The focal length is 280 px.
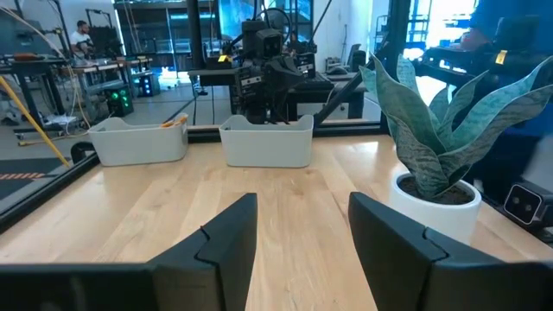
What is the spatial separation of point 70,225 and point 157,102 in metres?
5.289

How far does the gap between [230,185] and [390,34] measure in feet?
1.676

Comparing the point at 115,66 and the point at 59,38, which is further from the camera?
the point at 115,66

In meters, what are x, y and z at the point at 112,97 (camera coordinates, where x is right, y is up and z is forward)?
(-2.735, 1.005, 4.581)

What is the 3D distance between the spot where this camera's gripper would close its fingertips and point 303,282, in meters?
0.222

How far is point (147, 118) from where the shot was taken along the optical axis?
13.861 feet

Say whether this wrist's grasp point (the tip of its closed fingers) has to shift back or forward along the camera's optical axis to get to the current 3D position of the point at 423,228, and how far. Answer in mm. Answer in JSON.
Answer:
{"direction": "back", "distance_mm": 35}

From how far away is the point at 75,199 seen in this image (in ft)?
1.575

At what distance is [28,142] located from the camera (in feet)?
11.344

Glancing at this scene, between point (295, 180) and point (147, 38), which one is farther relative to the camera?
point (147, 38)

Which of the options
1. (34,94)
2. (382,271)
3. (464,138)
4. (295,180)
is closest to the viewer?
(382,271)

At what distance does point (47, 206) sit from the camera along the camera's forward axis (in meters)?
0.461

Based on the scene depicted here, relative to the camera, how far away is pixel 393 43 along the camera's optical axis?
0.661 meters

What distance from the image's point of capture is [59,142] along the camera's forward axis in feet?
11.107

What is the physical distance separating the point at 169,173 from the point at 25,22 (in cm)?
430.9

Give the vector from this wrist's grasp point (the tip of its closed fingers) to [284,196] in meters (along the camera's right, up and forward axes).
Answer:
(0.000, -0.045, 0.360)

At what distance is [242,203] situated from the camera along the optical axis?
0.094 meters

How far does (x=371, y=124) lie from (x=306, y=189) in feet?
1.363

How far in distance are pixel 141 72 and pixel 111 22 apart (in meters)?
0.876

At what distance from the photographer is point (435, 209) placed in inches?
11.78

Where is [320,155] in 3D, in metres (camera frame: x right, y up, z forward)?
(0.096, 0.005, 0.635)

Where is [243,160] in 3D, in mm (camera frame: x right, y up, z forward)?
(-73, -4, 579)

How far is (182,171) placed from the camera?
577mm

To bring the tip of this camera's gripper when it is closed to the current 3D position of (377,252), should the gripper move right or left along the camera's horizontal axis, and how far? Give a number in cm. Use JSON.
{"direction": "right", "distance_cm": 1.9}

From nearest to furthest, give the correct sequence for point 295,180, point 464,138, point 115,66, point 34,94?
point 464,138 < point 295,180 < point 34,94 < point 115,66

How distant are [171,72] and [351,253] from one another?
17.965 ft

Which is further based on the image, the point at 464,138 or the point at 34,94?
the point at 34,94
